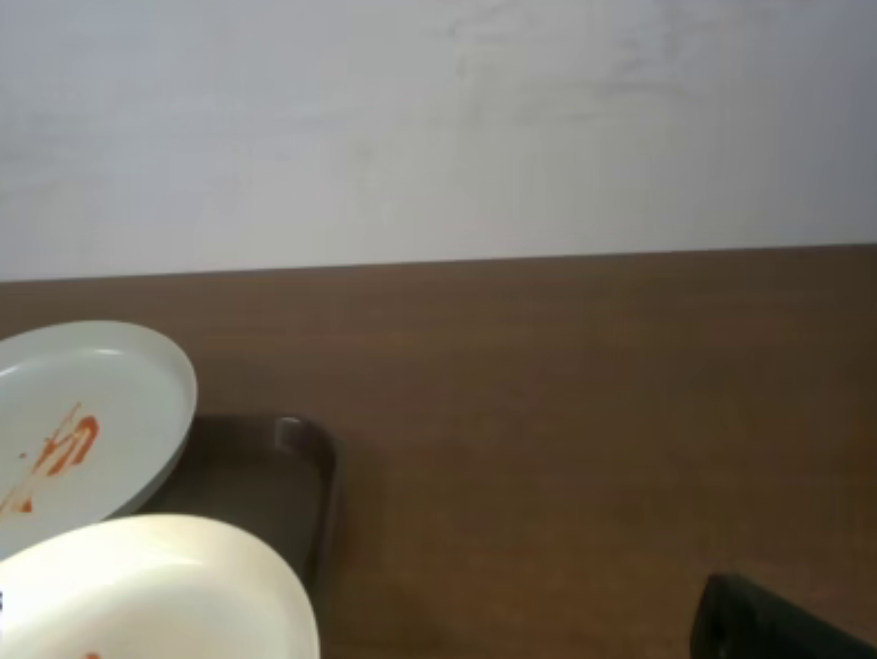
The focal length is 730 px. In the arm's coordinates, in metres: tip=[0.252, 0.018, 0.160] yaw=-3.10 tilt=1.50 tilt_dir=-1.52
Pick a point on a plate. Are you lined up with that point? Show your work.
Plate: at (23, 450)
Spot straight below the gripper: below the picture
Gap right in the picture ≈ -0.200 m
Gap up in the picture ≈ 0.266 m
Picture right, in the arm's axes = (cos(yaw), sin(yaw)) = (cos(-3.10), sin(-3.10)) = (-0.999, -0.042)
Picture up, in the arm's axes = (-sin(yaw), cos(yaw)) = (0.042, -0.999)
Move = gap right × picture right + gap up × picture up = -0.200 × (-0.999, -0.042) + 0.266 × (0.042, -0.999) = (0.211, -0.257) m
Target = tip + move = (0.252, 0.018) + (0.211, -0.257) = (0.463, -0.239) m
Distance to move = √(0.211² + (-0.257)²) = 0.333 m
Lined up (within 0.02 m)? 0.333 ≥ 0.02, so no
